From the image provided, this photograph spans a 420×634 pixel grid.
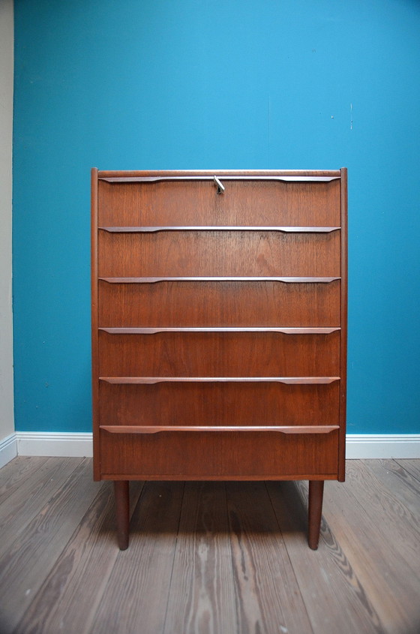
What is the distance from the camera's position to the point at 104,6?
1.38 m

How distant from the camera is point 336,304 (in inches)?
33.8

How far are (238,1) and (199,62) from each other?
0.99 feet

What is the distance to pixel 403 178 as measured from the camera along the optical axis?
142 centimetres

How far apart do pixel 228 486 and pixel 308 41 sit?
1.88m

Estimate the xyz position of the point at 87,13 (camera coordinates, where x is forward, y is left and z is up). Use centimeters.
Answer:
(139, 52, 130)

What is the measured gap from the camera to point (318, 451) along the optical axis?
0.87m

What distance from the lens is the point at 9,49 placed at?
1385 mm

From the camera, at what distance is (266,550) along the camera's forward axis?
922 mm

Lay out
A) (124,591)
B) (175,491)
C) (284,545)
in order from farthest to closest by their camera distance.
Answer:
(175,491) → (284,545) → (124,591)

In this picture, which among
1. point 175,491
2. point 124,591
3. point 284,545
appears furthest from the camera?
point 175,491

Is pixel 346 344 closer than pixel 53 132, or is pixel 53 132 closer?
pixel 346 344

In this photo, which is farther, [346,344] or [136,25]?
[136,25]

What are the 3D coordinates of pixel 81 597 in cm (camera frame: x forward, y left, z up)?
(77, 30, -66)

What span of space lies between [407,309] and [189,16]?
1.58m

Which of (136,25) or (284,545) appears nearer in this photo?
(284,545)

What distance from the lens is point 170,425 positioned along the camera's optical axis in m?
0.87

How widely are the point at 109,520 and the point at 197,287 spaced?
0.82 metres

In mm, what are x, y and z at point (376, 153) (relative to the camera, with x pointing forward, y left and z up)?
(1414, -728, 713)

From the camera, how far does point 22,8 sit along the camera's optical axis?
1.40m

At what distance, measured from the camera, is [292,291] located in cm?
86

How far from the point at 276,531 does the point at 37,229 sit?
149 centimetres

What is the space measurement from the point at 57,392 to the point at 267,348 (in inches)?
42.0
